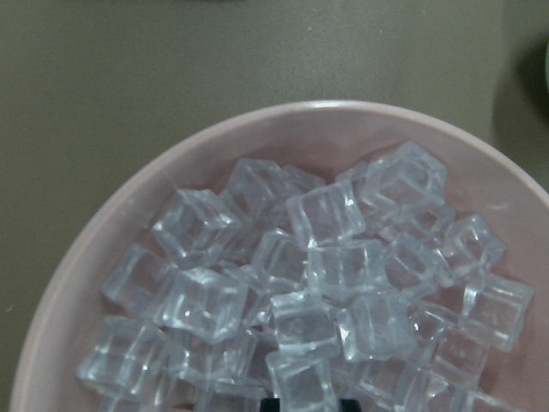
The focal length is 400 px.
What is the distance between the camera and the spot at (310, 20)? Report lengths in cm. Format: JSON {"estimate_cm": 24.7}
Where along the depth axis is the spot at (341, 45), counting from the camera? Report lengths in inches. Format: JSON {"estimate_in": 9.8}
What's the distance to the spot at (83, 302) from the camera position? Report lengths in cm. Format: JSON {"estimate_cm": 13.4}
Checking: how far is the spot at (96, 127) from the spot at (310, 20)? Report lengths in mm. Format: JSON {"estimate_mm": 144}
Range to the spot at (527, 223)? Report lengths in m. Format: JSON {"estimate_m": 0.147}
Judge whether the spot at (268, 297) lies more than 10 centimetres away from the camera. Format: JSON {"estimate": true}
